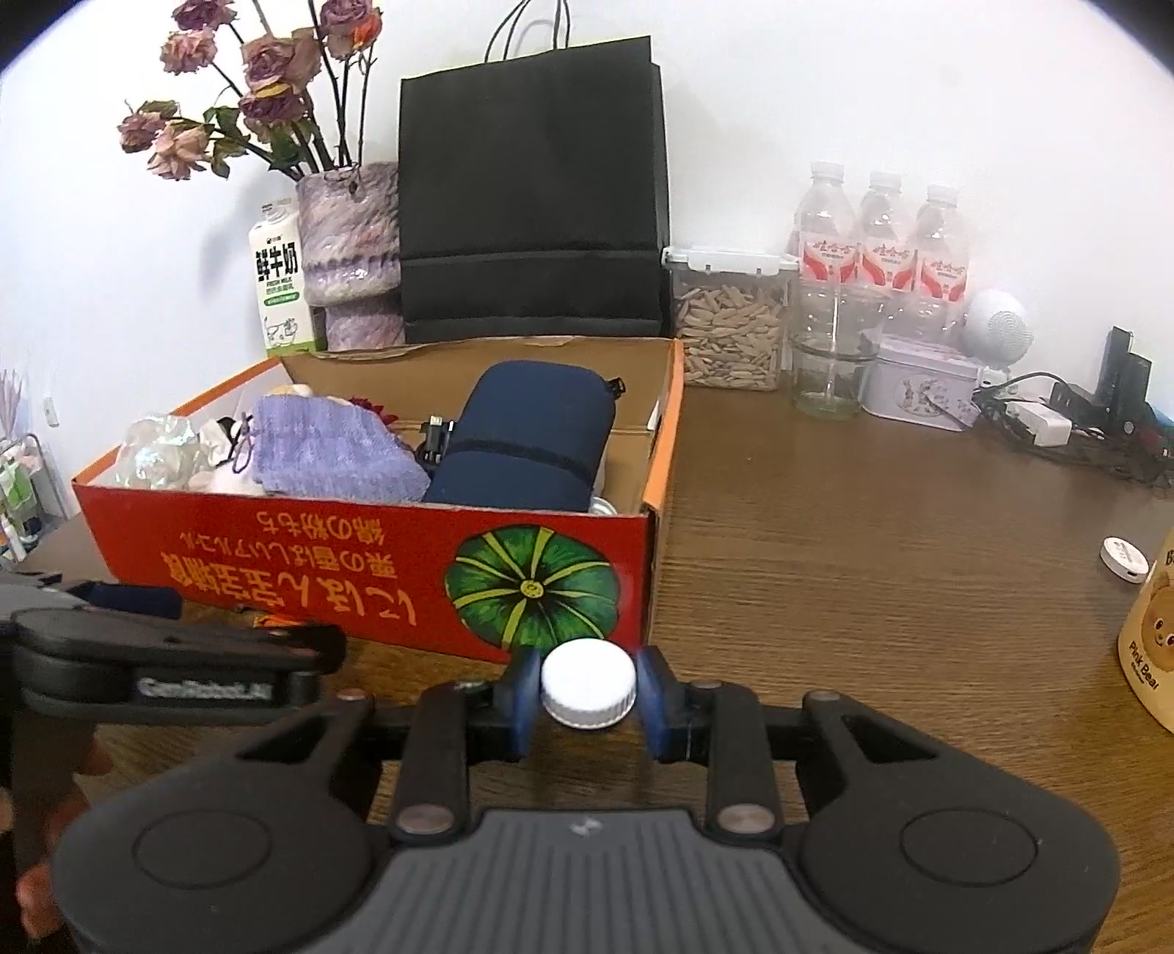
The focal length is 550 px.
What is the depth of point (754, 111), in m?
0.42
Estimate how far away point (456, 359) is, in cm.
38.1
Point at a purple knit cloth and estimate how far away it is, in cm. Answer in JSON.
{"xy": [315, 448], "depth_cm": 27.4}
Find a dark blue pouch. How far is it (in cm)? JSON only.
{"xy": [532, 432], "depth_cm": 23.6}
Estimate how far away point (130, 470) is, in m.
0.22
